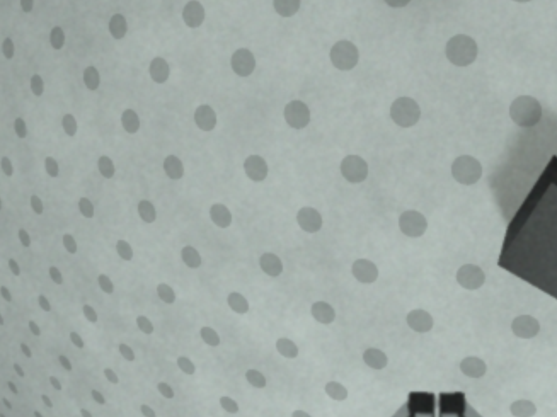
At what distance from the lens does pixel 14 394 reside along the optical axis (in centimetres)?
53.9

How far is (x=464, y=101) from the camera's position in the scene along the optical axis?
24.6 centimetres

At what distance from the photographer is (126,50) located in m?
0.323

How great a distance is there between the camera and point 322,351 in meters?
0.332

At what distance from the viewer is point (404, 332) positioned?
11.92 inches

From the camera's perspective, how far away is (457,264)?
27.5 centimetres

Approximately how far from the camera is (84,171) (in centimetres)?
37.1

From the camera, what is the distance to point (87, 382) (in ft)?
1.509
